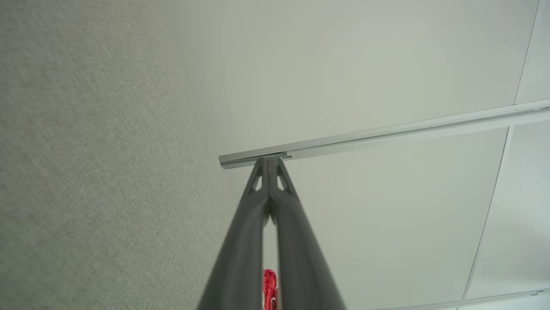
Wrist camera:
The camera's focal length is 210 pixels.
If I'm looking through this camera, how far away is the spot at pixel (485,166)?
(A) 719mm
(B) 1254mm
(A) 719mm
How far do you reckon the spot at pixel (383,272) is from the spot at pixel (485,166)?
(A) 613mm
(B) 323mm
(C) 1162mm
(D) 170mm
(A) 613mm
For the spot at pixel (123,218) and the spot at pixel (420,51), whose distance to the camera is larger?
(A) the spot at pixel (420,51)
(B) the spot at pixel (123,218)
(A) the spot at pixel (420,51)
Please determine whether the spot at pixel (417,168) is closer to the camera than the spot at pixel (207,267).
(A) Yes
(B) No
(B) No
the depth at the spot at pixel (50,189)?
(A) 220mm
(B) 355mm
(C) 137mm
(C) 137mm
